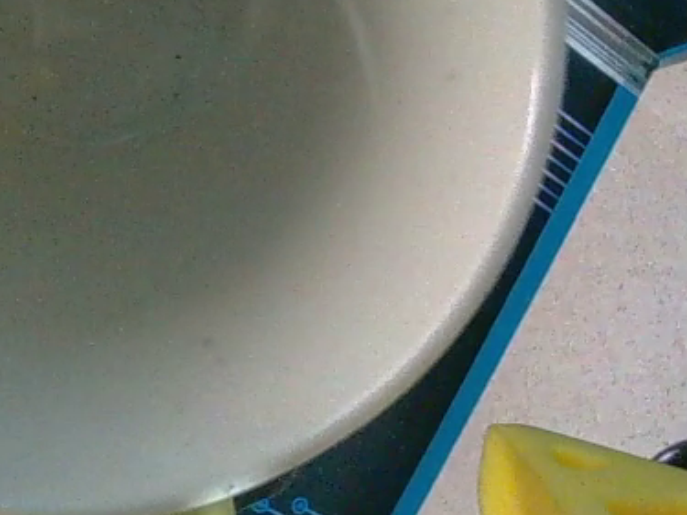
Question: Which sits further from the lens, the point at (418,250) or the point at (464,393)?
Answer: point at (464,393)

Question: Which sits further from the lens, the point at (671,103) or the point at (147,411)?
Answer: point at (671,103)

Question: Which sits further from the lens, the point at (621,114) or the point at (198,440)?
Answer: point at (621,114)

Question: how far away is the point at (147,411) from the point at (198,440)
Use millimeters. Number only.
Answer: 7

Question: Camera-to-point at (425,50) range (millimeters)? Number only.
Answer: 77

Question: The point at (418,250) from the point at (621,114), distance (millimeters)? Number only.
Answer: 849

